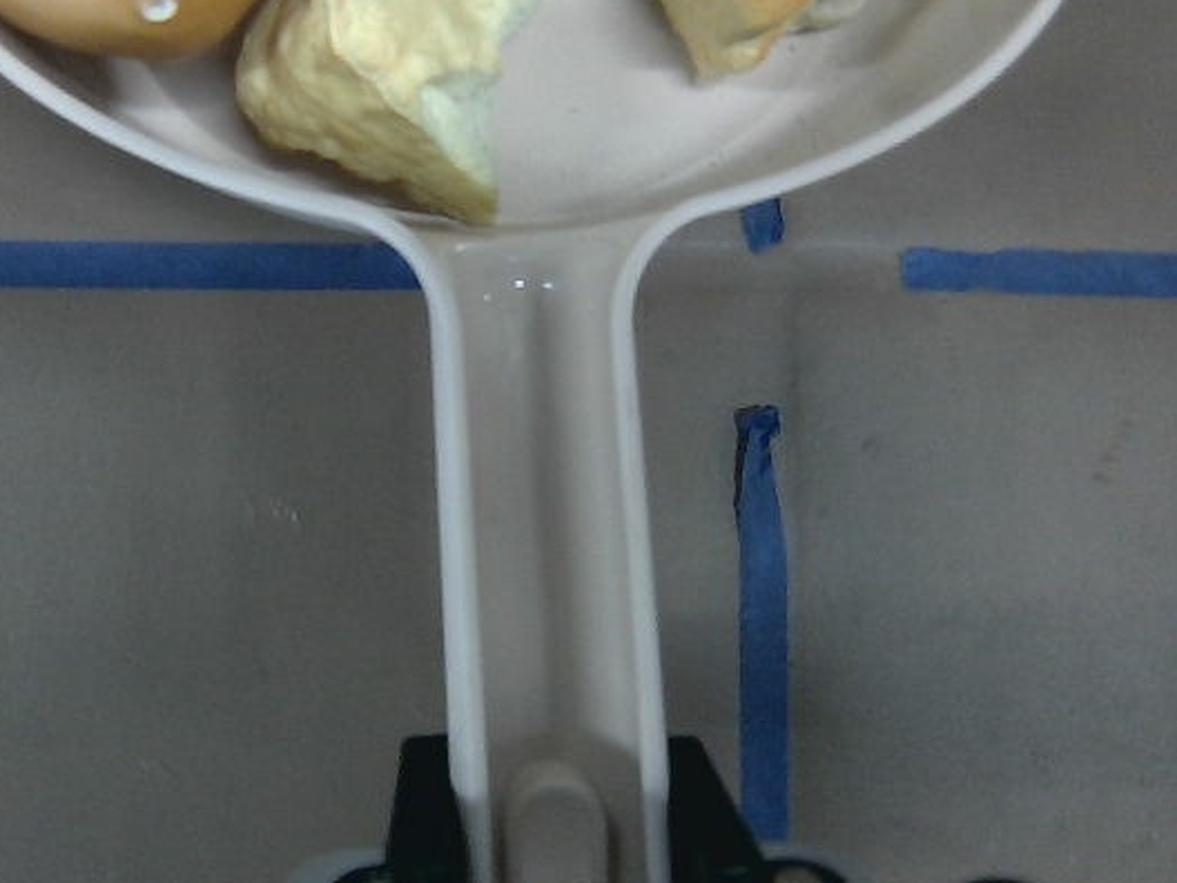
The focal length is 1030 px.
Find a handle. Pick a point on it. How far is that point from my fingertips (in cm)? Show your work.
Where the fingertips would meet: pixel (552, 809), depth ≈ 16.0 cm
Handle: pixel (547, 580), depth ≈ 15.4 cm
Ahead = object depth - fingertip depth = 15.4 - 16.0 = -0.6 cm
Right of the fingertips ≈ -0.1 cm
Down from the fingertips ≈ -3.6 cm
Distance = sqrt(ahead^2 + right^2 + down^2) = sqrt((-0.6)^2 + (-0.1)^2 + (-3.6)^2) = 3.7 cm
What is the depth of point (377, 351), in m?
0.218
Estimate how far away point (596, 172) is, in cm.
21.8
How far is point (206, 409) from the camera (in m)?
0.216
